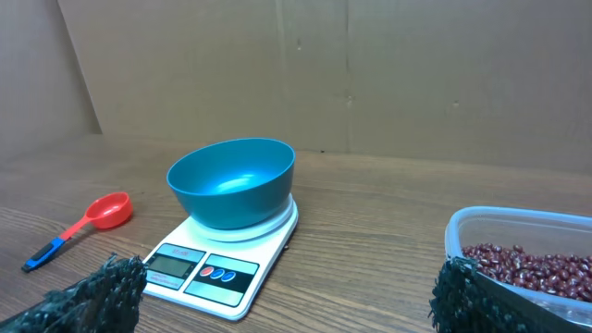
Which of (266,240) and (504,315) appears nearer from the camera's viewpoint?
(504,315)

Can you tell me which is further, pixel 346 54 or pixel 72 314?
pixel 346 54

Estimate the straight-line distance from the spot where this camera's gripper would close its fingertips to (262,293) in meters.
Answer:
0.257

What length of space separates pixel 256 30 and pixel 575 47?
0.532 metres

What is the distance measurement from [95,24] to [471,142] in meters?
0.948

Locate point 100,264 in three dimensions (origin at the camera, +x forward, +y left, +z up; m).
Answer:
(0.395, 0.256, -0.132)

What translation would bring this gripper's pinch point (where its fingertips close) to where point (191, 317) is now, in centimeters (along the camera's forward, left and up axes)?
(21.2, 10.4, -12.2)

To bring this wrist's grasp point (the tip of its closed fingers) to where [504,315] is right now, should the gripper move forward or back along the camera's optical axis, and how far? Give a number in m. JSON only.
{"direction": "back", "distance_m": 0.028}

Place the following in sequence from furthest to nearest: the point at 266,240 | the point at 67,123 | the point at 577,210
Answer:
1. the point at 67,123
2. the point at 577,210
3. the point at 266,240

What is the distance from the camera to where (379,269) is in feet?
1.125

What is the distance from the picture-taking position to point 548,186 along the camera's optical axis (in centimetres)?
46.4

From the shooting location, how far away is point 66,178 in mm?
671

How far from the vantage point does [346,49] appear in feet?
1.857

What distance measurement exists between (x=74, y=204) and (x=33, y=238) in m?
0.098

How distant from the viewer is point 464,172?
1.732 feet

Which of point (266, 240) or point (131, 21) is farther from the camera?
point (131, 21)

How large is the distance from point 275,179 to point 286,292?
0.124m

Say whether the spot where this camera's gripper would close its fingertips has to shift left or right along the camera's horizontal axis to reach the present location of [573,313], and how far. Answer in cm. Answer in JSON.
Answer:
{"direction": "right", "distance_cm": 18.7}

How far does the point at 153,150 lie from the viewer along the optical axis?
78.8 centimetres

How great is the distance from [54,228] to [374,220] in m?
0.510

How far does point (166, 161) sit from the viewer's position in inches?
27.94

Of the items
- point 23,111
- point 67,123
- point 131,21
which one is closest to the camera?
point 131,21

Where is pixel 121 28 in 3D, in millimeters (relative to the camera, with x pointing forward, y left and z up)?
(760, 439, 349)

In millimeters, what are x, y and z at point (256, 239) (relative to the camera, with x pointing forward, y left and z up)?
(372, 46, -92)

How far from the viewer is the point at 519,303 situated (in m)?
0.066

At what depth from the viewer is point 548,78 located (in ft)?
1.525

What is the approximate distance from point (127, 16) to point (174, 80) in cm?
19.0
